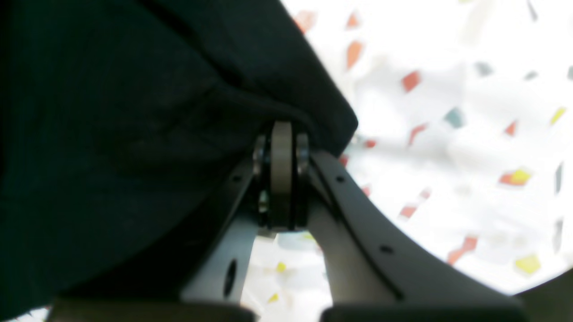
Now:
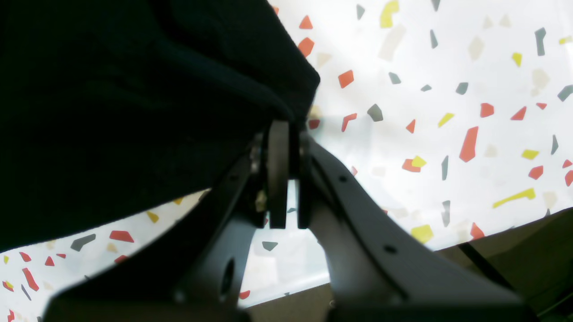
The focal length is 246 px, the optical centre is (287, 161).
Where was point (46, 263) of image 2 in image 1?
hidden
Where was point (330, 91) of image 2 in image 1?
[389, 100]
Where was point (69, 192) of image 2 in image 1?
[134, 231]
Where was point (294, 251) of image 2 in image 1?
hidden
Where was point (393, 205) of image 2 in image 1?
[487, 229]
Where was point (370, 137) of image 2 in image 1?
[449, 149]
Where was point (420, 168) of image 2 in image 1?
[524, 181]
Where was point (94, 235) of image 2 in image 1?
hidden
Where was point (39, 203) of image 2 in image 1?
[112, 242]
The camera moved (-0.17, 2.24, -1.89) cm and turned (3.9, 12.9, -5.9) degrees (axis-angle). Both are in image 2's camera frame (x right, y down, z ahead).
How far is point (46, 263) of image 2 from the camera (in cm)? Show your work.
Same point in image 1: hidden, so can't triangulate
Estimated depth ≈ 16.1 cm
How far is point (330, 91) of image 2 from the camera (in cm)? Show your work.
Same point in image 1: (389, 100)
Lens distortion: small
With the camera's turn undone = (389, 100) rotated by (-3.9, -12.9, 5.9) degrees = (332, 128)
Parallax in y = 128 − 91 = 37 px
Pixels from centre = 128 − 161 = -33 px
Depth = (focal length × move down − pixels from centre × move ahead) ÷ parallax = (246 × 2.24 − (-33) × (-1.89)) ÷ 37 = (551.04 − 62.37) ÷ 37 = 488.67 ÷ 37 = 13.2 cm
